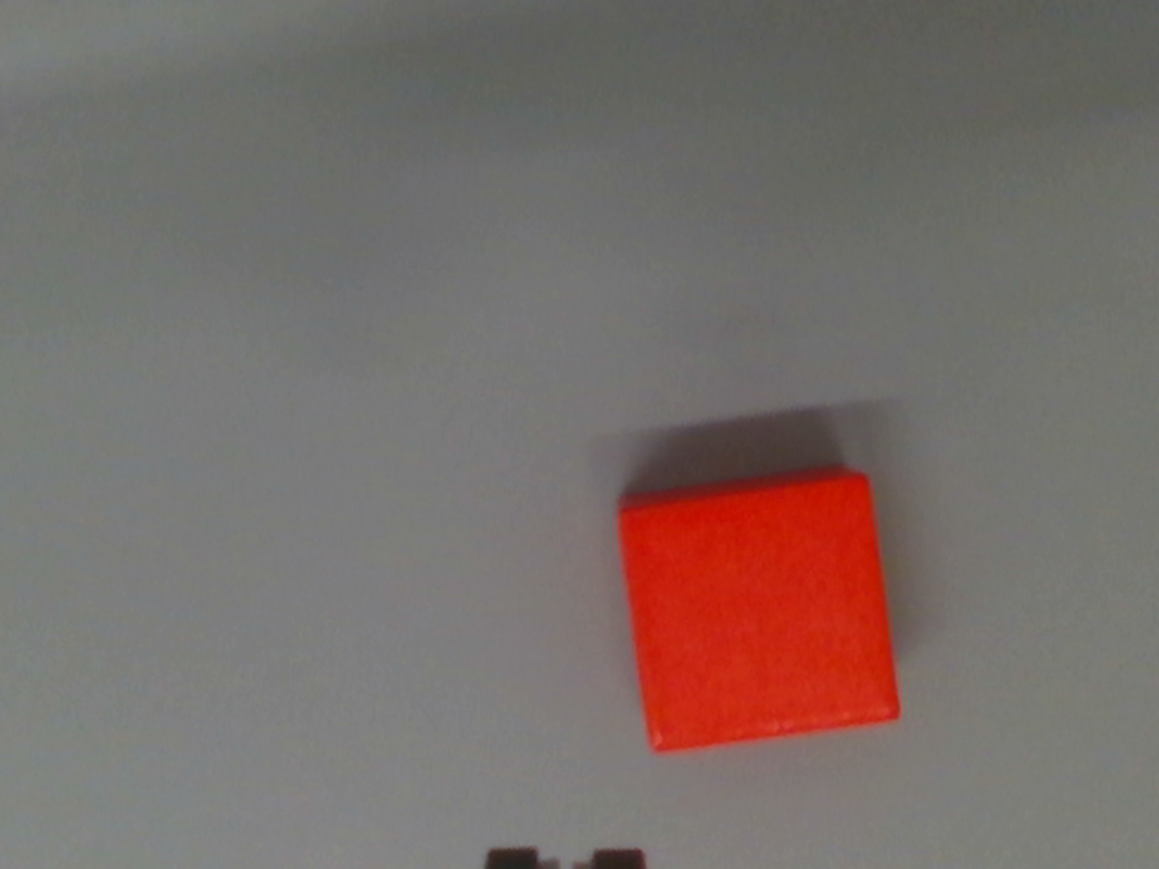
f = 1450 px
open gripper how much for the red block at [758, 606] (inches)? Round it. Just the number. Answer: 2
